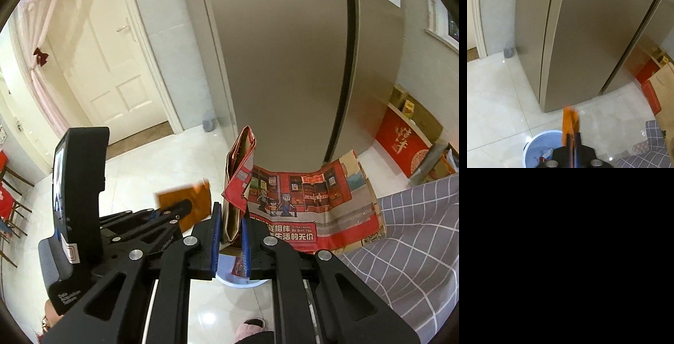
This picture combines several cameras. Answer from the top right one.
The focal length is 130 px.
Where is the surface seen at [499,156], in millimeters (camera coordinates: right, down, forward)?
(-401, 385, 561)

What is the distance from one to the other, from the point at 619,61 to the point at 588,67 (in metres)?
0.26

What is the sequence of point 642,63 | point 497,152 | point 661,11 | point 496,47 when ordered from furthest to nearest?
point 496,47 > point 642,63 > point 497,152 > point 661,11

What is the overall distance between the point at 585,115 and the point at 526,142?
16.72 inches

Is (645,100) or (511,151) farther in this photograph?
(645,100)

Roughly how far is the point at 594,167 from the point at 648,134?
1.524 feet

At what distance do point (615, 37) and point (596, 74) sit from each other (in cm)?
24.7

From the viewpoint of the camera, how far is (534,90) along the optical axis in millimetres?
806

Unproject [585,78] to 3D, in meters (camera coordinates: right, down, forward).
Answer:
(0.077, -0.032, 0.675)

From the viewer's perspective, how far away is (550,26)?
396 millimetres

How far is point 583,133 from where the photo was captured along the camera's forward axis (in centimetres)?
77.5

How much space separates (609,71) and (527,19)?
0.55m

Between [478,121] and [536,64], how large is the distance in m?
0.52

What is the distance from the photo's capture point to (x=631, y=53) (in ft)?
2.23

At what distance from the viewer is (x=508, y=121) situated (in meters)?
0.71

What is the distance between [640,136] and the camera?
0.85m

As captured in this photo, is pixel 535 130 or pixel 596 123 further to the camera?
pixel 596 123

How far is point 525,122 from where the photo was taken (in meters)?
0.74

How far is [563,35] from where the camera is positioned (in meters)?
0.40

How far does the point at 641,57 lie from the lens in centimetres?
81.5

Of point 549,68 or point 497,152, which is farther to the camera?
point 497,152

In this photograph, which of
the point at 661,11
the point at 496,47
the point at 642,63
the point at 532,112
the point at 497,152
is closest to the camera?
the point at 661,11

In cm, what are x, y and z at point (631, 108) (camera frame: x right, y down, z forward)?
(50.8, 19.4, 100.2)
